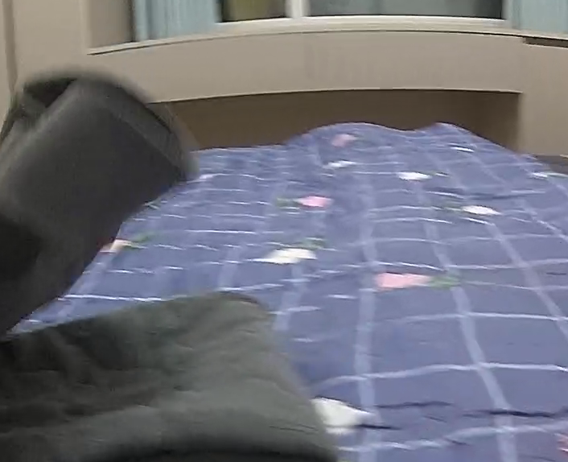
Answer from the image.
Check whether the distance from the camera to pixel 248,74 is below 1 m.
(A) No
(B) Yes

A

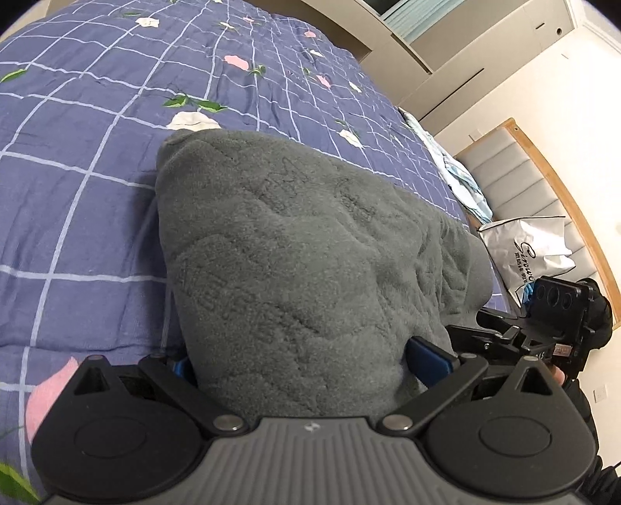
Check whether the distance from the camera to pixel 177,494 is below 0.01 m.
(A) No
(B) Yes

A

